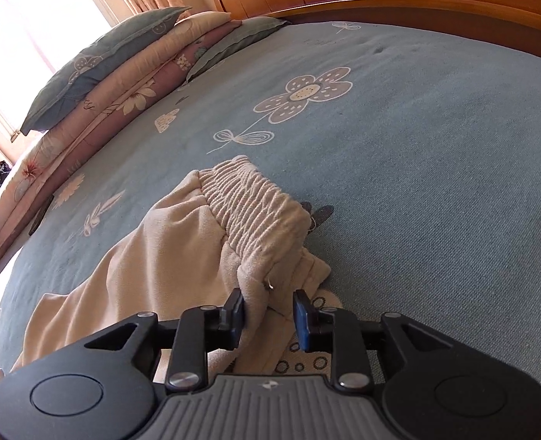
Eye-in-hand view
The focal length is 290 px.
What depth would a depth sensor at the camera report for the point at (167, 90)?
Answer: 34.1 in
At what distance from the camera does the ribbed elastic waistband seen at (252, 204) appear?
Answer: 6.3 in
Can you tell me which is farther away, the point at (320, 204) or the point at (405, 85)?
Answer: the point at (405, 85)
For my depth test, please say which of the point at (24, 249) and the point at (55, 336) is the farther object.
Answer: the point at (24, 249)
